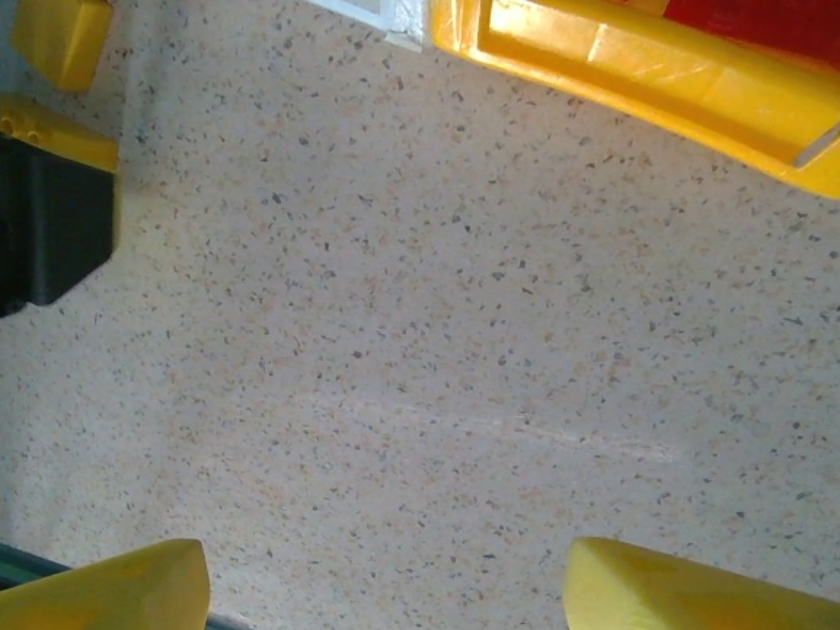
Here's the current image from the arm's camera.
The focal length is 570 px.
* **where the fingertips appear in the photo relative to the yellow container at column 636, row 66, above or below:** below
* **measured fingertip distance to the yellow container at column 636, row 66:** 0.14 m
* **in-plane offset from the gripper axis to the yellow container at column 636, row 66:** 0.06 m to the right, then 0.07 m up
